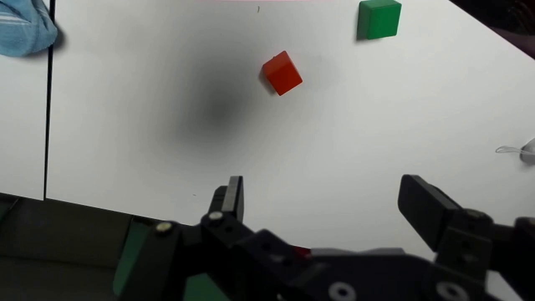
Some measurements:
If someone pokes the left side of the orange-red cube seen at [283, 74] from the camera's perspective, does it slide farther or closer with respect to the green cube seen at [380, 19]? Closer
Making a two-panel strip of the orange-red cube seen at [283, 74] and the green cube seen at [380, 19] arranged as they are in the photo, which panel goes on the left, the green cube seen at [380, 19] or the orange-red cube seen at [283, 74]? The orange-red cube
